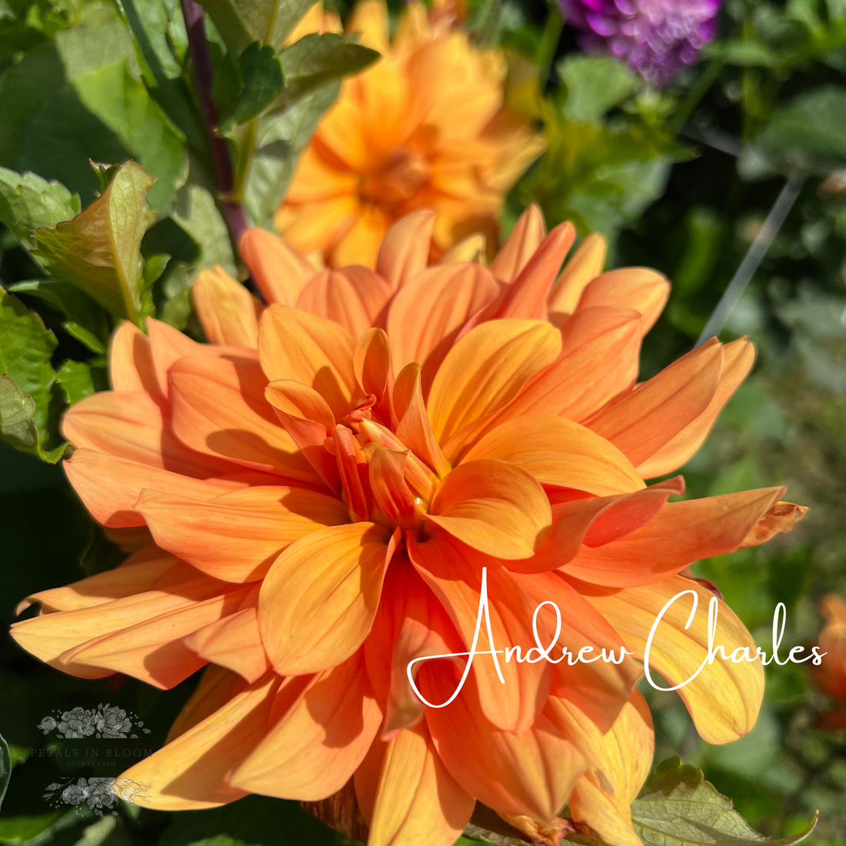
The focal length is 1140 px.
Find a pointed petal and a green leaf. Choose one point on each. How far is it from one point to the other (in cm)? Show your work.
Pointed petal: at (674, 540), depth ≈ 26.4 cm
Green leaf: at (104, 244), depth ≈ 28.5 cm
Difference in the image plane ≈ 15.5 cm
Depth difference = 28.5 - 26.4 = 2.1 cm
Distance = sqrt(difference in the image plane^2 + depth difference^2) = sqrt(15.5^2 + 2.1^2) = 15.6 cm
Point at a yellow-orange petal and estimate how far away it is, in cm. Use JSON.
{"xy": [238, 527], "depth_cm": 27.0}
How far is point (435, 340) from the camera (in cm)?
31.2
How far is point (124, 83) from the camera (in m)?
0.324
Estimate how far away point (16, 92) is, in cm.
32.4
